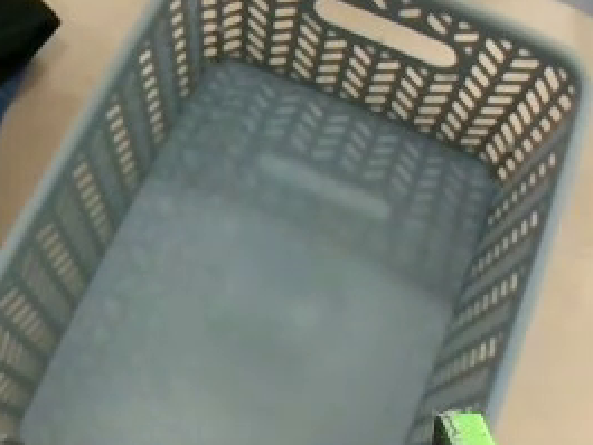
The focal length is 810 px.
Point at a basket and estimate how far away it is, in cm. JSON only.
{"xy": [271, 258], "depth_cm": 47.1}
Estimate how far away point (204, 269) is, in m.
0.468
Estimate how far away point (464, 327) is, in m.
0.430
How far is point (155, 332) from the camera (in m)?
0.454
